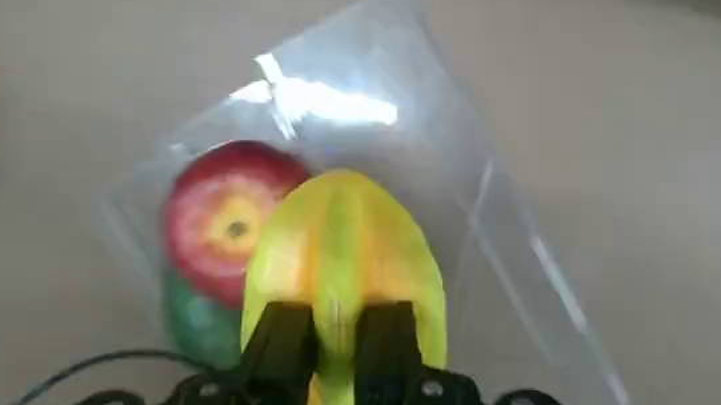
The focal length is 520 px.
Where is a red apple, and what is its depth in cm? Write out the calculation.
Position in the image: (224, 197)
Edges: (189, 279), (260, 143)
Span in the image = sqrt((260 - 189)^2 + (279 - 143)^2) = 153 px
Actual span: about 6.9 cm
Depth = focal length * actual span / span in the image = 520 * 6.9 / 153 = 23.5 cm
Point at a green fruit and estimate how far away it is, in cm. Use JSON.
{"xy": [203, 327], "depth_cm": 30.8}
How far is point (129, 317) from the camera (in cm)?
39.0
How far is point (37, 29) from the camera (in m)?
0.371
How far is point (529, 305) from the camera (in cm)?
40.3
